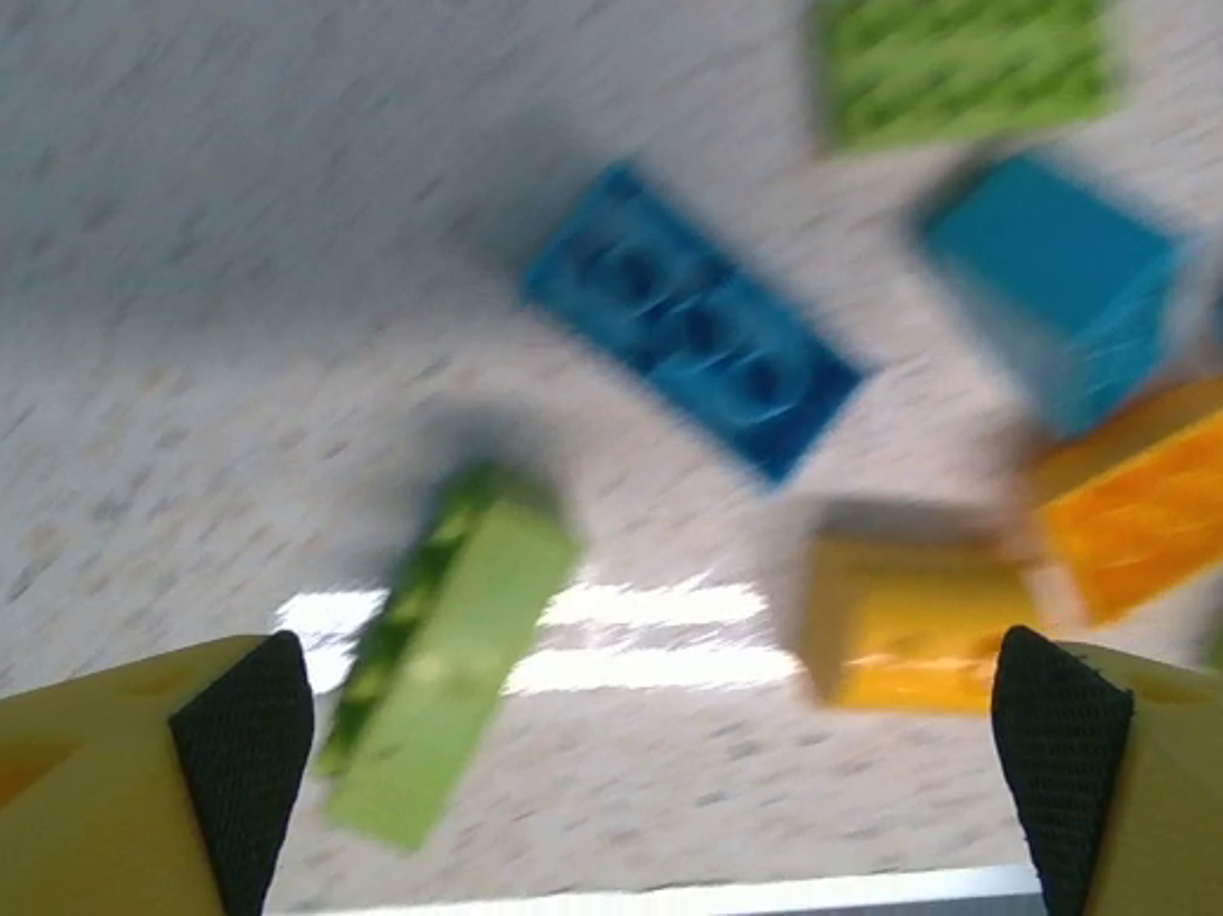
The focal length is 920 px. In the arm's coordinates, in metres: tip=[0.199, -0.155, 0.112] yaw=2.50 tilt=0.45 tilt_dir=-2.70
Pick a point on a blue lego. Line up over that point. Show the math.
Blue lego: at (629, 272)
Spot straight below the gripper: (550, 476)
Offset right in the image ≈ 0.012 m
Offset up in the image ≈ 0.042 m
Image right, in the arm's axes = (cos(yaw), sin(yaw)) = (cos(2.50), sin(2.50)) = (-0.801, 0.598)
Image up, in the arm's axes = (-sin(yaw), cos(yaw)) = (-0.598, -0.801)
Move = offset right × image right + offset up × image up = 0.012 × (-0.801, 0.598) + 0.042 × (-0.598, -0.801) = (-0.035, -0.026) m
Target = tip + move = (0.199, -0.155) + (-0.035, -0.026) = (0.164, -0.181) m
Distance to move = √((-0.035)² + (-0.026)²) = 0.044 m
Lined up already (within 0.02 m)? 0.044 ≥ 0.02, so no
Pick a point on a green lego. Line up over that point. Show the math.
Green lego: at (456, 626)
Spot straight below the gripper: (550, 476)
Offset right in the image ≈ -0.019 m
Offset up in the image ≈ -0.019 m
Image right, in the arm's axes = (cos(yaw), sin(yaw)) = (cos(2.50), sin(2.50)) = (-0.801, 0.598)
Image up, in the arm's axes = (-sin(yaw), cos(yaw)) = (-0.598, -0.801)
Move = offset right × image right + offset up × image up = -0.019 × (-0.801, 0.598) + (-0.019) × (-0.598, -0.801) = (0.027, 0.004) m
Target = tip + move = (0.199, -0.155) + (0.027, 0.004) = (0.226, -0.151) m
Distance to move = √(0.027² + 0.004²) = 0.027 m
Lined up already (within 0.02 m)? 0.027 ≥ 0.02, so no
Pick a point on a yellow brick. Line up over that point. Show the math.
Yellow brick: at (1148, 501)
Spot straight below the gripper: (550, 476)
Offset right in the image ≈ 0.125 m
Offset up in the image ≈ -0.007 m
Image right, in the arm's axes = (cos(yaw), sin(yaw)) = (cos(2.50), sin(2.50)) = (-0.801, 0.598)
Image up, in the arm's axes = (-sin(yaw), cos(yaw)) = (-0.598, -0.801)
Move = offset right × image right + offset up × image up = 0.125 × (-0.801, 0.598) + (-0.007) × (-0.598, -0.801) = (-0.096, 0.080) m
Target = tip + move = (0.199, -0.155) + (-0.096, 0.080) = (0.103, -0.075) m
Distance to move = √((-0.096)² + 0.080²) = 0.125 m
Lined up already (within 0.02 m)? 0.125 ≥ 0.02, so no
